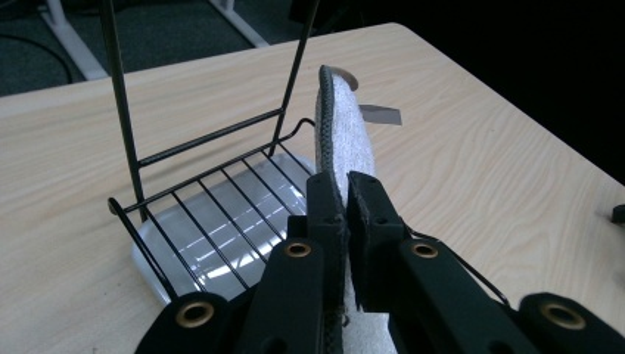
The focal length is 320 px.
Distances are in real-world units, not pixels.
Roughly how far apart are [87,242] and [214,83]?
0.186 metres

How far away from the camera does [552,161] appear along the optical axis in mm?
422

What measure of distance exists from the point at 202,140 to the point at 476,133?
354 millimetres

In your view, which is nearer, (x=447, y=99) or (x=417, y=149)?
(x=417, y=149)

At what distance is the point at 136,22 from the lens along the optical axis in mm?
1439

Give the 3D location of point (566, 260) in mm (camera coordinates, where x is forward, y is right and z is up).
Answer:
(312, 250, -82)

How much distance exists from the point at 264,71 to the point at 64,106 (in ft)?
0.615

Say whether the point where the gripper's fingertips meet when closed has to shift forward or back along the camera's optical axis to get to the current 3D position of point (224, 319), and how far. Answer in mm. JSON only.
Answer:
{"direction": "back", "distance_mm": 59}

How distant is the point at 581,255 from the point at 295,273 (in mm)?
385

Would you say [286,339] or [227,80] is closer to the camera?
[286,339]

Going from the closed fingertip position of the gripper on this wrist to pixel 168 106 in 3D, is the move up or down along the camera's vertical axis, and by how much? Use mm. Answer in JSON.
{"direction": "up", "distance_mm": 69}

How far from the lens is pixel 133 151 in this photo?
0.157 meters

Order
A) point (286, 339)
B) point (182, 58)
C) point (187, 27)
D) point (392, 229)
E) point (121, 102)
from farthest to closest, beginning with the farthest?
point (187, 27), point (182, 58), point (121, 102), point (392, 229), point (286, 339)

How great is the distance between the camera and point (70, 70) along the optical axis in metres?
1.139

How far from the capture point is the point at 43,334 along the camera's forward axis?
0.162m

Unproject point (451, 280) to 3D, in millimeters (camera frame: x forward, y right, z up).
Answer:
(60, 26, -20)

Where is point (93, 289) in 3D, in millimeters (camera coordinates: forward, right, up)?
(179, -124, -64)

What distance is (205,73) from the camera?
1.063 ft

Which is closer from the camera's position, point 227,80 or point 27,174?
point 27,174

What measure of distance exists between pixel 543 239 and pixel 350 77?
276 mm

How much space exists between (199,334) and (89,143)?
0.792 ft

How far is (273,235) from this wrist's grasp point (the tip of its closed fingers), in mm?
115

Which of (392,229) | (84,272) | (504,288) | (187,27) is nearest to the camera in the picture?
(392,229)

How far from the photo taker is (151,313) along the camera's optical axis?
0.181m

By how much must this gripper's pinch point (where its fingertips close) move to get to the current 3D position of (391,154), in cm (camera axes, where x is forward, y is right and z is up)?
(21.8, 7.2, 3.1)

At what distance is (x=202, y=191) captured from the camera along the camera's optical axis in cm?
22.8

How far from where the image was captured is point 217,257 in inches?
7.73
